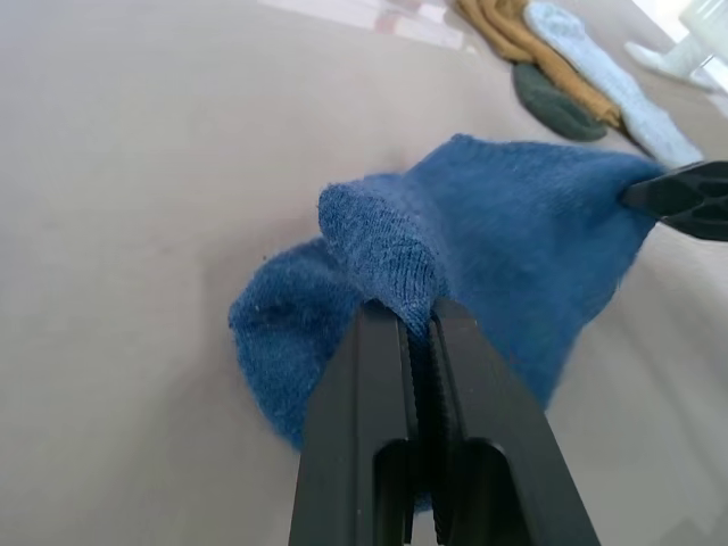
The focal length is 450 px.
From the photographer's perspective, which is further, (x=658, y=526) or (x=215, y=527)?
(x=658, y=526)

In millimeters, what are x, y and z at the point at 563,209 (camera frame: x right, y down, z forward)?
(73, -24, 167)

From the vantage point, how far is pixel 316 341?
0.118 meters

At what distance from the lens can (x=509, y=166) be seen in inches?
6.91

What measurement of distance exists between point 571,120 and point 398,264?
28.1cm

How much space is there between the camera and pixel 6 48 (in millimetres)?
158

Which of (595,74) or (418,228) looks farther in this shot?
(595,74)

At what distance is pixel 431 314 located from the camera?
0.273ft

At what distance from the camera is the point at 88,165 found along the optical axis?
0.143 m

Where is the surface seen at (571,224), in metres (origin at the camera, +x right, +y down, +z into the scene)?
(0.077, -0.019, 0.170)

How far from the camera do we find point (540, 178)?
172 millimetres

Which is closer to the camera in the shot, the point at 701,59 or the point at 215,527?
the point at 215,527

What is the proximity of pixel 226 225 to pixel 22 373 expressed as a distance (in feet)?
0.231

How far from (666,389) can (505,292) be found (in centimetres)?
10.4

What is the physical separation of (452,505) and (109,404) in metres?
0.085

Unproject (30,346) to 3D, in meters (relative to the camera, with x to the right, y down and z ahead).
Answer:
(-0.081, 0.017, 0.106)

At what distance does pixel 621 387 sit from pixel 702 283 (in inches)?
5.14

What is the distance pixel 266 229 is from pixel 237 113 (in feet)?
0.207

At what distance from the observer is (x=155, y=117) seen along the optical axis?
16.7 cm

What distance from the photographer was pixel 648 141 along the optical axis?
0.350 meters

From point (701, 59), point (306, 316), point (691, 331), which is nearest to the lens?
point (306, 316)

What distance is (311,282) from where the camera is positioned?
121mm

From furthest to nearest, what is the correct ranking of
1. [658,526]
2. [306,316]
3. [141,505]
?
1. [658,526]
2. [306,316]
3. [141,505]
